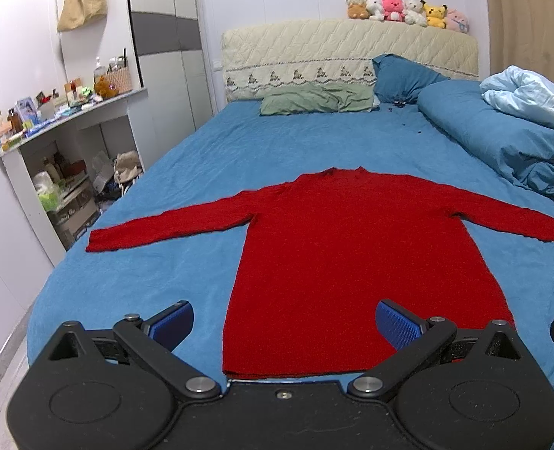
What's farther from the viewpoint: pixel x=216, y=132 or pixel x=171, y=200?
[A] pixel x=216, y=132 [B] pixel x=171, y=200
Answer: [A] pixel x=216, y=132
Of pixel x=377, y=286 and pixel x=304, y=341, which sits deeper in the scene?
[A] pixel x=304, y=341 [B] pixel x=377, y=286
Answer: [B] pixel x=377, y=286
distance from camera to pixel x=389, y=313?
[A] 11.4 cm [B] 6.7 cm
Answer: [A] 11.4 cm
